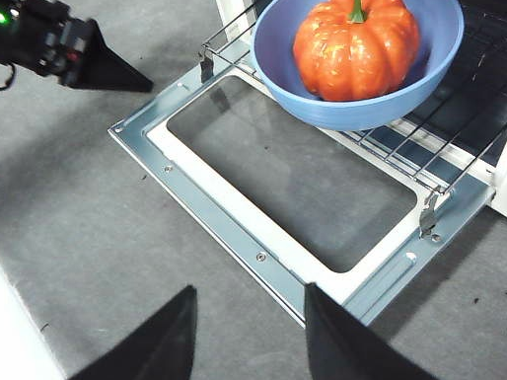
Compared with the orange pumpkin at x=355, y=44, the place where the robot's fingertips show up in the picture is lower.
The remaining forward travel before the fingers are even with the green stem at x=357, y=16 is 20.4 cm.
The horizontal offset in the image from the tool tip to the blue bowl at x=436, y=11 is 12.0 cm right.
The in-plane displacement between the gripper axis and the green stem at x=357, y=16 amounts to 6.9 cm right and 7.4 cm up.
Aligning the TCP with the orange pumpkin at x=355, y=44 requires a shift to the right.
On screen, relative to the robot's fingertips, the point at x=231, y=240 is higher.
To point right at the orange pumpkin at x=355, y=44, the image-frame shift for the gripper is up.
